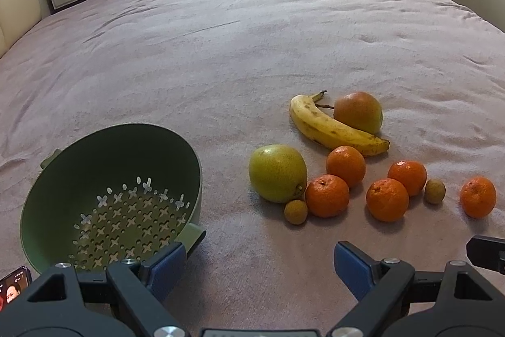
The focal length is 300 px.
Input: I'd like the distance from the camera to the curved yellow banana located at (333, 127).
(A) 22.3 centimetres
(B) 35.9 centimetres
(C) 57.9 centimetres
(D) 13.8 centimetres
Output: B
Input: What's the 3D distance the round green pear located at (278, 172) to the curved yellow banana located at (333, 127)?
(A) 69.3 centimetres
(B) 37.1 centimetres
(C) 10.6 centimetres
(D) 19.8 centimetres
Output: C
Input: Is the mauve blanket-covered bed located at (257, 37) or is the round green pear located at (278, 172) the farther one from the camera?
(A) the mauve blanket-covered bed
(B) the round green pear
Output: A
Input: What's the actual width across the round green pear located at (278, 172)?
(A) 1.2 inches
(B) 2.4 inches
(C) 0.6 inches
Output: B
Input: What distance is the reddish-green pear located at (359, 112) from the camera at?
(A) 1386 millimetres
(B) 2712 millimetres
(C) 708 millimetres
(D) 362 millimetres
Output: D
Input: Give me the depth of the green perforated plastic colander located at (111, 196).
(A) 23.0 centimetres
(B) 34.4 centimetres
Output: B
